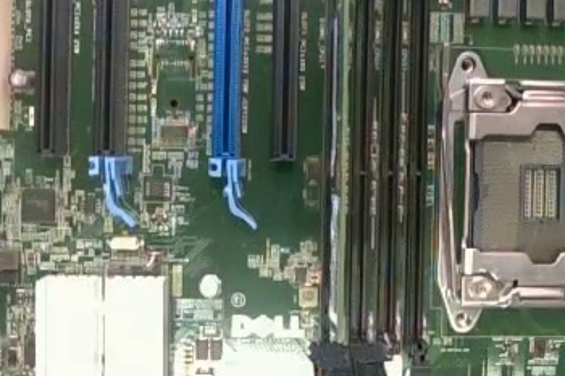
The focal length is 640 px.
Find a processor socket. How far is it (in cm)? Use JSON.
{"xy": [544, 223], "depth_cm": 23.6}
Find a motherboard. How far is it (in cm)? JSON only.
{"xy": [386, 62], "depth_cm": 23.3}
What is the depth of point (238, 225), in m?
0.232
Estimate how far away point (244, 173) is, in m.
0.232
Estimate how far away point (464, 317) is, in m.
0.237
